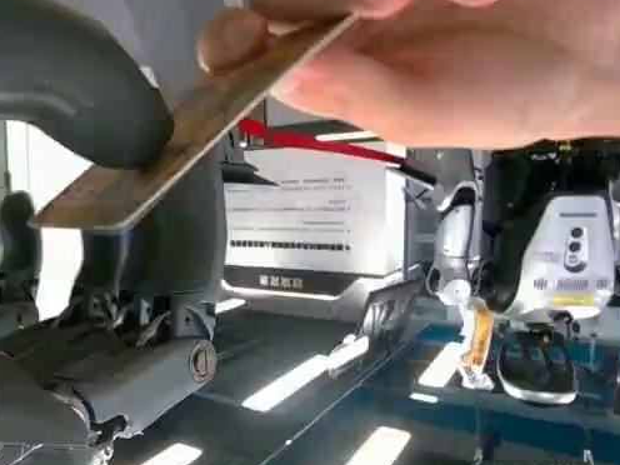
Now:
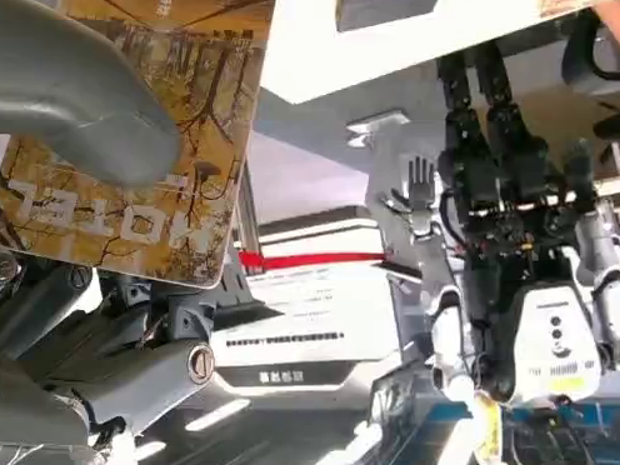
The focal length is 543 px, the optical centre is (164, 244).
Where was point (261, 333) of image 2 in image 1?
[268, 236]
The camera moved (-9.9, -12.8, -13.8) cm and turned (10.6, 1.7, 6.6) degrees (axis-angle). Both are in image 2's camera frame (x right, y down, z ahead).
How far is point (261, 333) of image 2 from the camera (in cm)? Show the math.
In image 1: (268, 236)
Lens distortion: small
Corrected for the turn = (268, 236) rotated by (-10.6, -1.7, -6.6) degrees = (257, 326)
Shift in y = 326 - 333 = -7 px, too small to triangulate
Estimated depth ≈ 820.4 cm
